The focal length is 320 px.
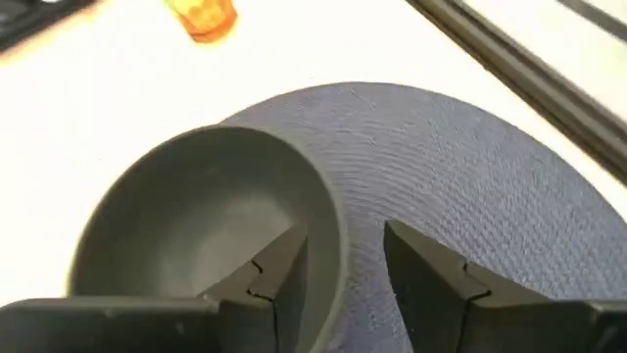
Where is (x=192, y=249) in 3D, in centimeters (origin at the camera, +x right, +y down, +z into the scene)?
(-8.2, 4.8, 21.2)

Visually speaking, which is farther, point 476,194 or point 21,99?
point 21,99

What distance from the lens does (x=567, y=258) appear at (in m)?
0.192

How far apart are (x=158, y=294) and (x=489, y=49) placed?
30.6 cm

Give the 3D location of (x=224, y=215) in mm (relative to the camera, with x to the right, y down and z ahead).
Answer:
(-61, 26, 218)

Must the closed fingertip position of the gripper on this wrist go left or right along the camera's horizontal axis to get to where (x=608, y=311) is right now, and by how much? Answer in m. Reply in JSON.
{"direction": "right", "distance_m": 0.021}

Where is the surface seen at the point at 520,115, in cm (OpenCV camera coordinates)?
(15.6, -4.7, 23.7)

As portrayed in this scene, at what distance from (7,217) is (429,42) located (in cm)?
41.9

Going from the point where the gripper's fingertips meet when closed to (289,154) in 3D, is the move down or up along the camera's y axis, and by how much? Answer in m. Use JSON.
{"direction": "up", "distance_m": 0.032}

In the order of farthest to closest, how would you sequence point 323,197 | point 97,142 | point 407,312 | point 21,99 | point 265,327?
point 21,99 → point 97,142 → point 323,197 → point 407,312 → point 265,327

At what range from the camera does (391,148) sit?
0.800 ft

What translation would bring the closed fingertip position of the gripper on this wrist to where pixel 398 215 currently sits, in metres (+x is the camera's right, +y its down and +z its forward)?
(0.048, 0.008, 0.113)

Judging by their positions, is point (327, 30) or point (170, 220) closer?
point (170, 220)

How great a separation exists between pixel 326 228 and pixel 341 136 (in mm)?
100

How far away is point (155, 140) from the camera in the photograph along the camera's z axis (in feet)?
0.972

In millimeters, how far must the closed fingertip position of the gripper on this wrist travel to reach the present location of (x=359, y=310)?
116

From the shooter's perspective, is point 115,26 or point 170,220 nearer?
point 170,220

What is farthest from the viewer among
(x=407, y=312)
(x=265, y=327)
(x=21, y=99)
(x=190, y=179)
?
(x=21, y=99)

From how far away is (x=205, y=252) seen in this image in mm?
212

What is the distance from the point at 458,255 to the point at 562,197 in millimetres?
182

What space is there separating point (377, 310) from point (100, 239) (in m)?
0.171

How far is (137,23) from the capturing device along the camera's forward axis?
376 mm

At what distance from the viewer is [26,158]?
31.9 cm

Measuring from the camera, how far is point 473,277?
65mm

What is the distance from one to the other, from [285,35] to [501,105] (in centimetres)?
20.8

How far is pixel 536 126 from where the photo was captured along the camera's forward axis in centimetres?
23.1

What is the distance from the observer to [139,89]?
0.328 metres
